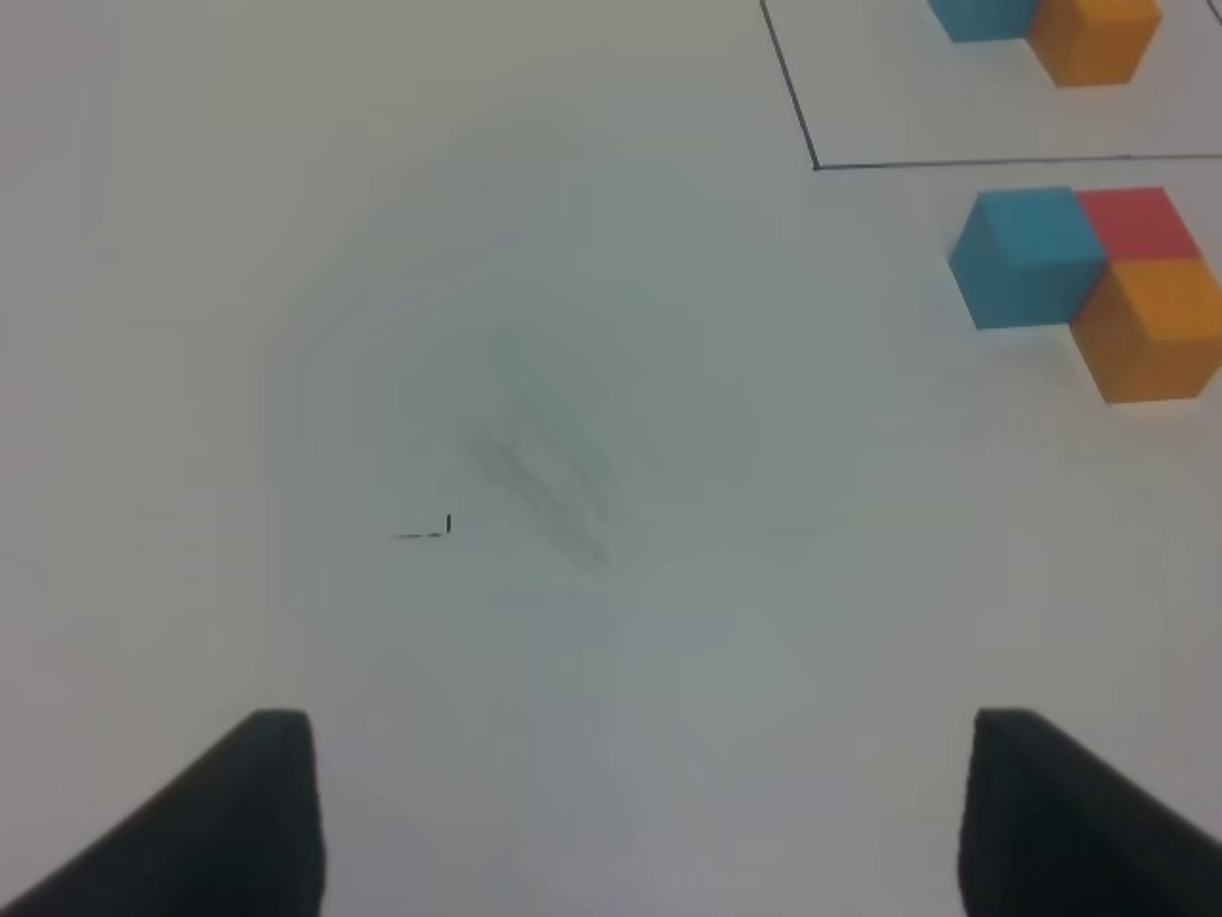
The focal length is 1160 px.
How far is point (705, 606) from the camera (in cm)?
38.0
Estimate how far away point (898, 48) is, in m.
0.56
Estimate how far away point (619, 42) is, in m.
0.55
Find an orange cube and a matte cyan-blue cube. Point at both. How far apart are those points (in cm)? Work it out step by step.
Orange cube: at (1089, 42), depth ≈ 53.5 cm
Matte cyan-blue cube: at (1028, 258), depth ≈ 43.5 cm
Offset in the image plane ≈ 13.1 cm
Depth offset = 53.5 − 43.5 = 10.0 cm
Straight-line distance = √(offset in the image plane² + depth offset²) = √(13.1² + 10.0²) = 16.5 cm
